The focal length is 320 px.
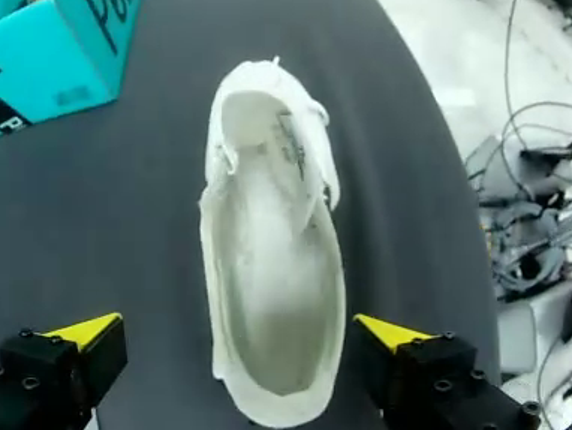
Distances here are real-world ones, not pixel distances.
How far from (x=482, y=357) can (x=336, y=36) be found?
1.307 feet

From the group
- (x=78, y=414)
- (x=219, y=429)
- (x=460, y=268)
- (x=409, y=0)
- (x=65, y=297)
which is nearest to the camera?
(x=78, y=414)

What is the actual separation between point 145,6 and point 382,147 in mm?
396

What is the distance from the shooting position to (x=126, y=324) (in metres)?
0.23

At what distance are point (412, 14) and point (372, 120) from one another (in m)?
1.81

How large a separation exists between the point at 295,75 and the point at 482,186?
2.851 feet

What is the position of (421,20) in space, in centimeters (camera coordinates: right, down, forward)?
(87.2, -114.9, 153.2)

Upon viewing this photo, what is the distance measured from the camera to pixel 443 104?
130.9 cm

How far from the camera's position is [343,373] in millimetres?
233

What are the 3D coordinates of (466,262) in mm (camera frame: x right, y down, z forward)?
(177, 47, 270)

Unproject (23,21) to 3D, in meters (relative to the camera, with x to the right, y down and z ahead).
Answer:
(-0.217, -0.166, 0.160)

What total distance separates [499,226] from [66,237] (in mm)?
1184

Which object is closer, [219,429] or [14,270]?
[219,429]

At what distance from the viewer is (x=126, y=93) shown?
0.31 m

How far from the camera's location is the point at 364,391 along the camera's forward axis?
0.751 feet

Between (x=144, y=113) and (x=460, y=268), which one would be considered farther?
(x=144, y=113)

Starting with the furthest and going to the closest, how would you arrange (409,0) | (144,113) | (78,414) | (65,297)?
(409,0)
(144,113)
(65,297)
(78,414)

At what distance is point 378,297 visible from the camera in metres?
0.26

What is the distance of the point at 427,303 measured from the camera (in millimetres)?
255

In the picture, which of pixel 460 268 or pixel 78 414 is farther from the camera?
pixel 460 268

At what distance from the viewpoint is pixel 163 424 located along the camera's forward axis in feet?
0.68

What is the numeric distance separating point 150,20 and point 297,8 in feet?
0.69

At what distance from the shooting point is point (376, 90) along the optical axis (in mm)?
327
